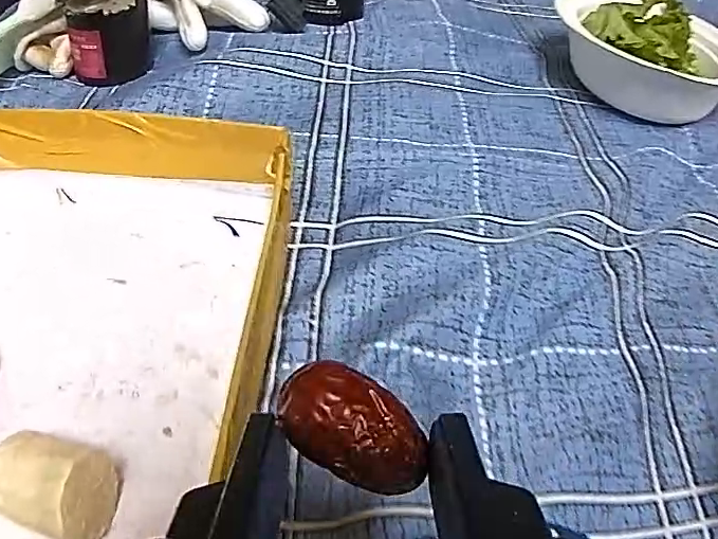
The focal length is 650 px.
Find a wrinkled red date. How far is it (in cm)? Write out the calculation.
Position in the image: (339, 417)
Edge pixels: (330, 470), (381, 385)
Span in the image = sqrt((381 - 330)^2 + (470 - 385)^2) = 99 px
True span ≈ 1.9 cm
Distance = focal length * true span / span in the image = 650 * 1.9 / 99 = 12.5 cm
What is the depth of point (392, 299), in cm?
27.1
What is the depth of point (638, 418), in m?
0.24
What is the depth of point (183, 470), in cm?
21.2
